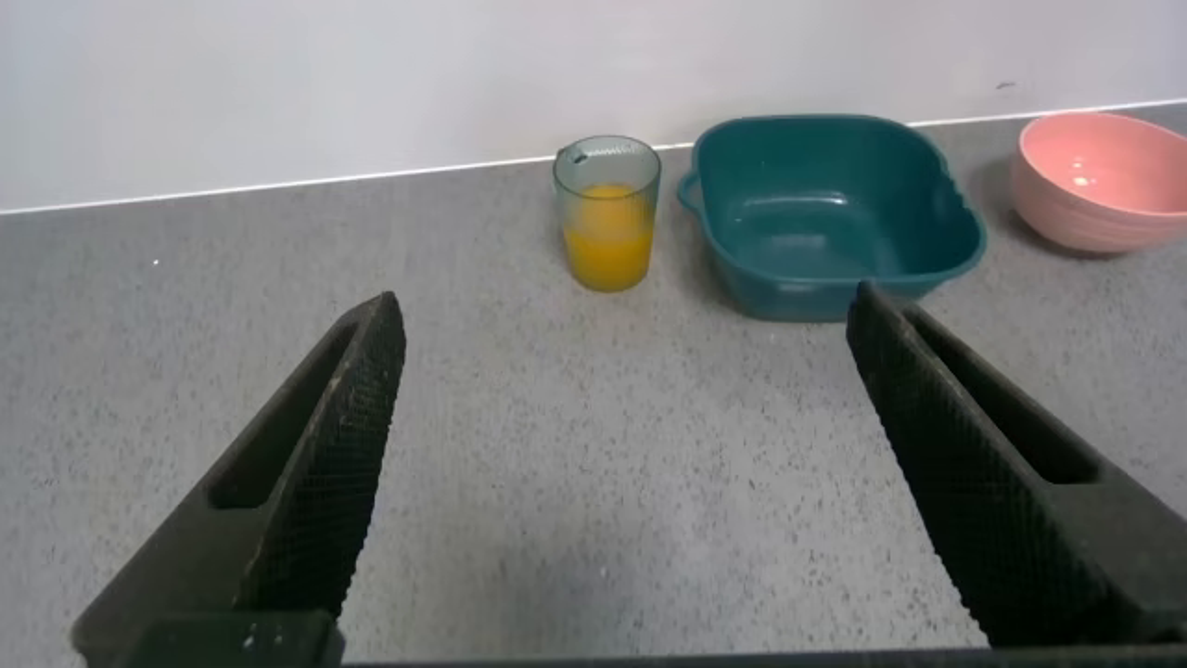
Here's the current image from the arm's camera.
How wide is the cup, so I know how far to open the claw? Round it. -> roughly 7 centimeters
Please give distance of the liquid at pixel <607, 229> from the cup at pixel <607, 166>. Round it. -> roughly 7 centimeters
Could you tell me how long the cup is in the real world? Round it. -> roughly 13 centimeters
